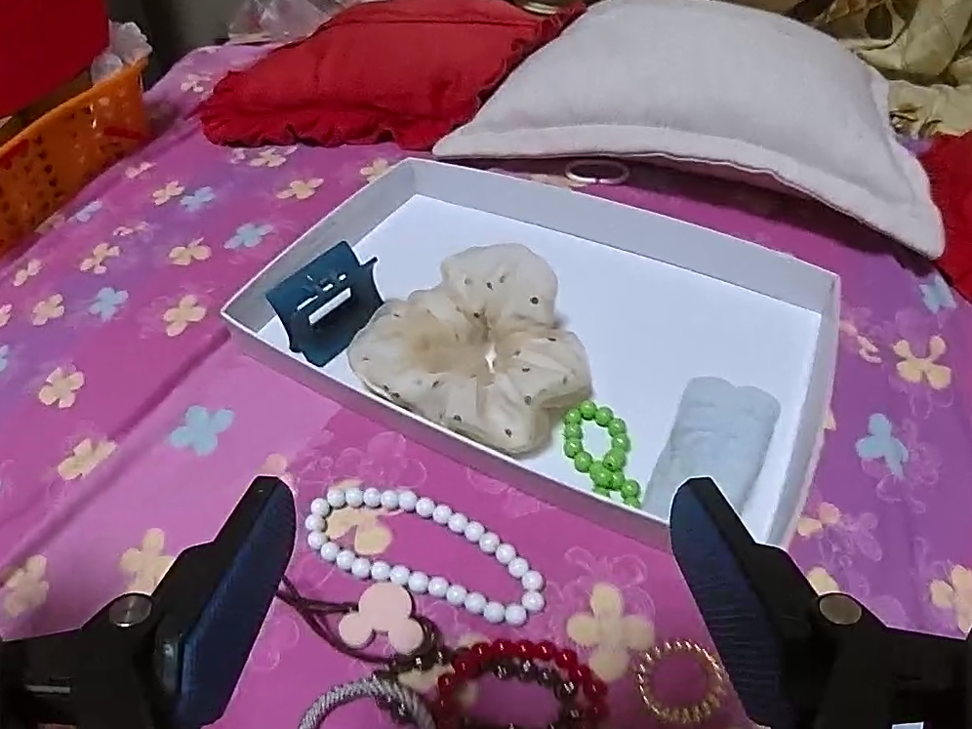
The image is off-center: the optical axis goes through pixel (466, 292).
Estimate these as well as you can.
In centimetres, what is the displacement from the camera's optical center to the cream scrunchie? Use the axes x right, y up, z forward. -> (0.0, -1.3, 31.9)
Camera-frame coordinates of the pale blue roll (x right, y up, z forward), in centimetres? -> (11.0, -4.7, 25.7)
